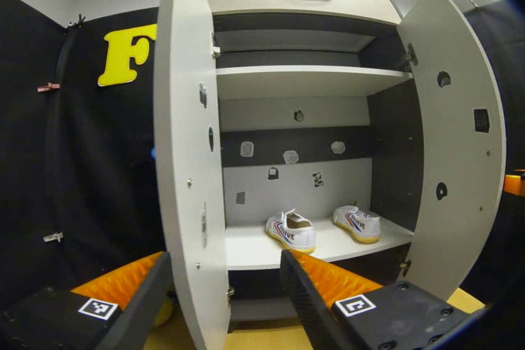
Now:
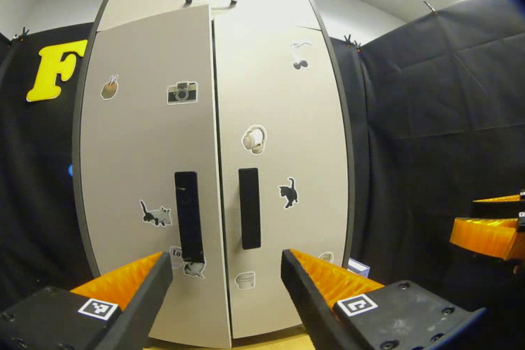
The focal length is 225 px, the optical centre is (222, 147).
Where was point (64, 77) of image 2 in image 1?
[138, 60]
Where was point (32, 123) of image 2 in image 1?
[107, 107]
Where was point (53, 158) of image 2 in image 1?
[132, 142]
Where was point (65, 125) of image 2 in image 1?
[145, 108]
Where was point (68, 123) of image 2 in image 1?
[148, 106]
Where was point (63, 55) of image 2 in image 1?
[133, 39]
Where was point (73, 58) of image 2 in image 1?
[145, 42]
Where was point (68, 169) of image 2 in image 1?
[151, 153]
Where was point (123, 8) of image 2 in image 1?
out of view
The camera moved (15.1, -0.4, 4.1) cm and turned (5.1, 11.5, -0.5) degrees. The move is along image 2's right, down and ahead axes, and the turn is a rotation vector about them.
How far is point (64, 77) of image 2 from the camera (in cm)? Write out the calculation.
Match in image 1: (138, 60)
Lens distortion: too large to triangulate
Depth by eye ≈ 73.4 cm
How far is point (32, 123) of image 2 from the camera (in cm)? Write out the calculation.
Match in image 1: (107, 107)
Lens distortion: too large to triangulate
Depth by eye ≈ 67.2 cm
